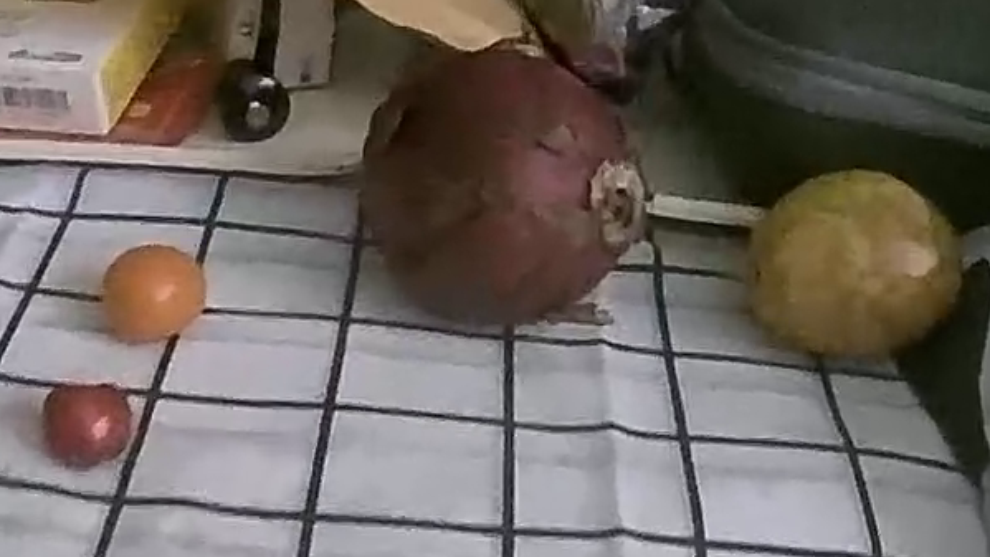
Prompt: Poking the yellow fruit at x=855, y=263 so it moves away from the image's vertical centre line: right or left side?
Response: left

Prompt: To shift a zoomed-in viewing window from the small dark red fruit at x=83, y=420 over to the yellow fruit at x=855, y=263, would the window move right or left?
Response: right

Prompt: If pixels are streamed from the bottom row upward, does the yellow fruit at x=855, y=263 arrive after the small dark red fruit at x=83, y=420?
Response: yes

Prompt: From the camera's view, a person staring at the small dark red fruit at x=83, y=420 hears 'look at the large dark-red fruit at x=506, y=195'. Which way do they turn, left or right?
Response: right

